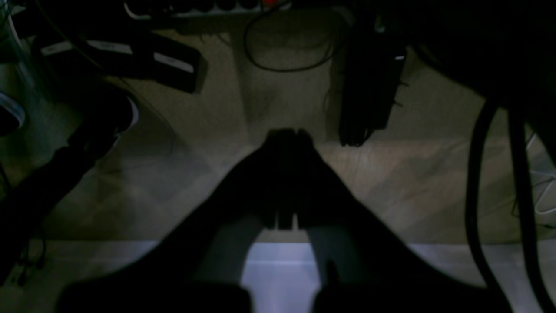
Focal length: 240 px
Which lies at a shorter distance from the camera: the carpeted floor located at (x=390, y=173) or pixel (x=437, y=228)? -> the carpeted floor located at (x=390, y=173)
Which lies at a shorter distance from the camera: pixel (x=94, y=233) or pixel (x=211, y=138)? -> pixel (x=211, y=138)
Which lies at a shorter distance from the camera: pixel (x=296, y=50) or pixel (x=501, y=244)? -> pixel (x=296, y=50)
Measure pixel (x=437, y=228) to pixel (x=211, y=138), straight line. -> 106.1 centimetres
